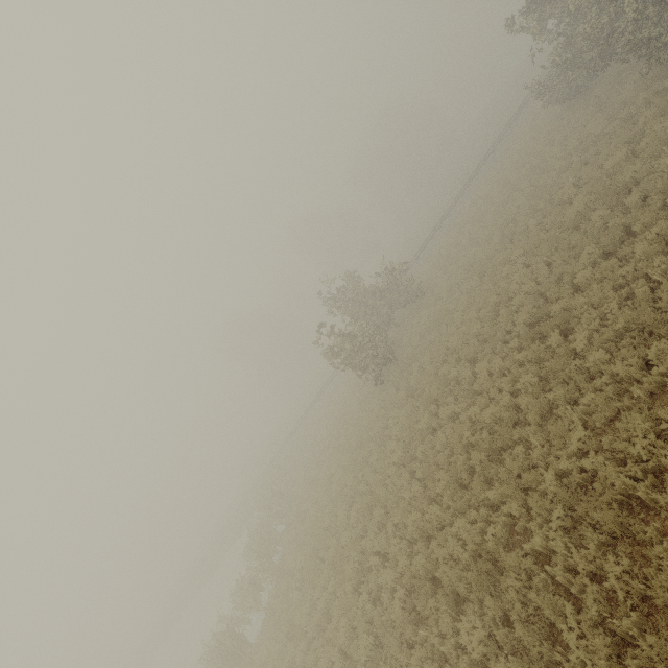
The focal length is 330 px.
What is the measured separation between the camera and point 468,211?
90.9 ft

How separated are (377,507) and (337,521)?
3.34m

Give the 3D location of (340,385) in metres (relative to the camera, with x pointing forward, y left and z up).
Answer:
(32.53, -0.66, -5.03)

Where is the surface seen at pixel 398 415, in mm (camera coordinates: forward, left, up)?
(17484, -3360, -4289)

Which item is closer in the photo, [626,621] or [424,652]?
[626,621]

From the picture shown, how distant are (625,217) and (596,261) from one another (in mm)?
1641

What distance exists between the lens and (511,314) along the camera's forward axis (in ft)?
44.8

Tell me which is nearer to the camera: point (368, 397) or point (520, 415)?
point (520, 415)

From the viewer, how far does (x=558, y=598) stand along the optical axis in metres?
6.14

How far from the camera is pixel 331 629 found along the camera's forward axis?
451 inches

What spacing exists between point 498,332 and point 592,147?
36.0 ft

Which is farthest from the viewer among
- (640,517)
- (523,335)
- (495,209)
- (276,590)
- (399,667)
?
(495,209)

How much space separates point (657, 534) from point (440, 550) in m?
4.98

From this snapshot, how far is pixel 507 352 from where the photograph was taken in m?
12.3

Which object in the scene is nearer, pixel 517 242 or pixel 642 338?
pixel 642 338

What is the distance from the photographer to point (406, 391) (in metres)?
17.3

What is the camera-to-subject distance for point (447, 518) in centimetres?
1004

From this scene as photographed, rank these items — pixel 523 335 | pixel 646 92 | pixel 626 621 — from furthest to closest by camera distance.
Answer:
pixel 646 92 → pixel 523 335 → pixel 626 621

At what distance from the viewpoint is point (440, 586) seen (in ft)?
30.0
